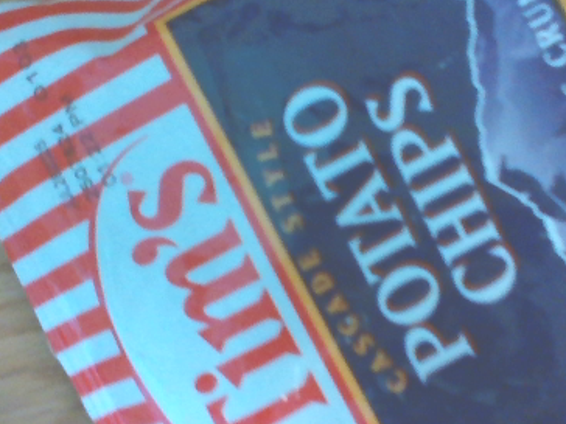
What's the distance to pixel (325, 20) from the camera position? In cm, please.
16.7 centimeters

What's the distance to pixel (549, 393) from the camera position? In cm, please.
16.4 centimeters

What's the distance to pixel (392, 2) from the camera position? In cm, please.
16.6 centimeters

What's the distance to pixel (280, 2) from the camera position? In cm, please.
16.8 centimeters

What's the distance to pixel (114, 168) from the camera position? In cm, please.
16.9 centimeters

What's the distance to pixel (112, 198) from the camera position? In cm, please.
16.9 centimeters

